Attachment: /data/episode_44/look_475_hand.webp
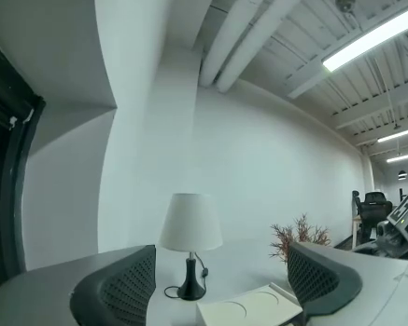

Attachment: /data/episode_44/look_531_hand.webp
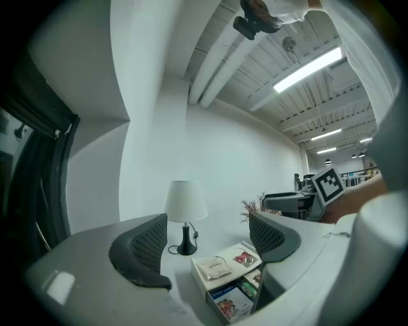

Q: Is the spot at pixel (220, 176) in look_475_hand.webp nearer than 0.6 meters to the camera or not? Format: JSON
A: {"answer": false}
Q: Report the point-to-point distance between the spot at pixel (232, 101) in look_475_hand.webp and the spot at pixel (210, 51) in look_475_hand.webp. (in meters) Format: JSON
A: {"answer_m": 0.570}
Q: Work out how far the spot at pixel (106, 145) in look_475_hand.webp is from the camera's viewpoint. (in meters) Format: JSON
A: {"answer_m": 0.363}
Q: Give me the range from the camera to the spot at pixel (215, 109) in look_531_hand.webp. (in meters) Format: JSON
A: {"answer_m": 1.515}
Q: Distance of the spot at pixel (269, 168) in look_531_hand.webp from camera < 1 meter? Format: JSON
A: {"answer": false}
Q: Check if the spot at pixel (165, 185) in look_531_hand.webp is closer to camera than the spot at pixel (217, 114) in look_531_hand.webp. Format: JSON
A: {"answer": true}
